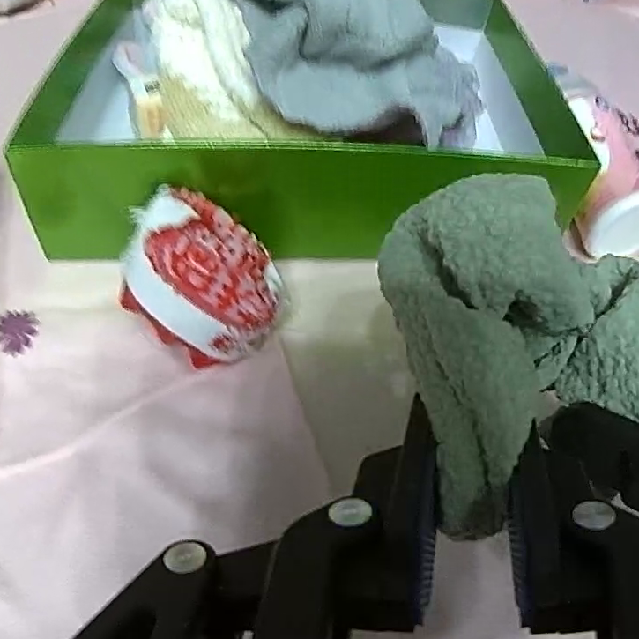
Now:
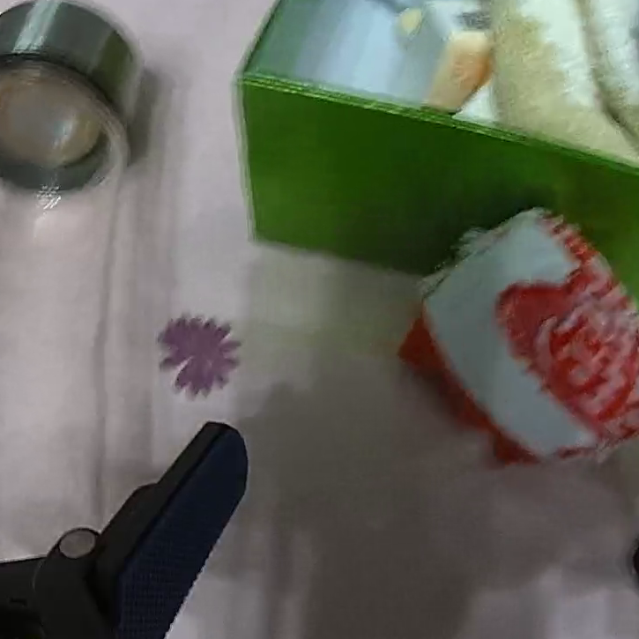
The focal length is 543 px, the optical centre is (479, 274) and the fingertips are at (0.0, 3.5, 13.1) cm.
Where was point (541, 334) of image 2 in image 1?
[166, 256]
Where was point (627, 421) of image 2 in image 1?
[243, 308]
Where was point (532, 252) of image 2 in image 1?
[163, 211]
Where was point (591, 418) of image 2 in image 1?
[214, 308]
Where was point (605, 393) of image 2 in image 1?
[217, 289]
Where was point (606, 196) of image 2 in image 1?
[231, 170]
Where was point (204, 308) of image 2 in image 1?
[19, 304]
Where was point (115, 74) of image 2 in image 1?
out of view
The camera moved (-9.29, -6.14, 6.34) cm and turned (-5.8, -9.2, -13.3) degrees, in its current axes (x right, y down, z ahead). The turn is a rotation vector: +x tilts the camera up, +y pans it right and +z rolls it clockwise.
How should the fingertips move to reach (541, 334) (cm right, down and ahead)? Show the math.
In image 1: (166, 256)
Lens distortion: too large to triangulate
Depth by eye ≈ 12.4 cm
Right of the camera = (x − centre x) × depth ÷ focal length = (541 − 479) × 12.4 ÷ 543 = 1.4 cm
Down from the camera = (y − centre y) × depth ÷ focal length = (334 − 274) × 12.4 ÷ 543 = 1.4 cm
From the fingertips = (right, down, depth) − fingertips = (1.4, 1.4, 12.4) − (0.0, 3.5, 13.1) = (1.4, -2.1, -0.7) cm
Between the fingers? no
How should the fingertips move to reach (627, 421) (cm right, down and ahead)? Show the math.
In image 1: (243, 308)
Lens distortion: too large to triangulate
Depth by eye ≈ 13.3 cm
Right of the camera ≈ 3.9 cm
Down from the camera ≈ 3.8 cm
From the fingertips = (right, down, depth) − fingertips = (3.9, 3.8, 13.3) − (0.0, 3.5, 13.1) = (3.9, 0.3, 0.2) cm
Between the fingers? maybe
